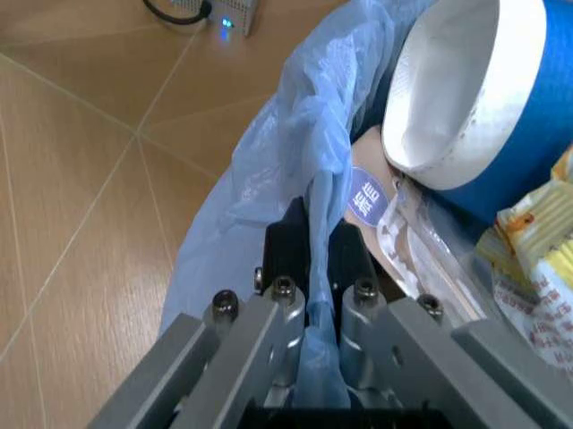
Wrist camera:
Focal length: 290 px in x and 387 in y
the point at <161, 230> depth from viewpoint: 36 centimetres
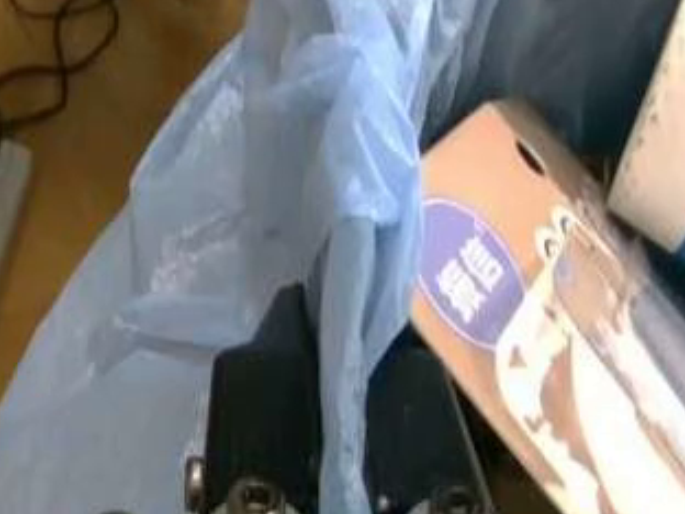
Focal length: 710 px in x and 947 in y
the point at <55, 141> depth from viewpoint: 110 centimetres
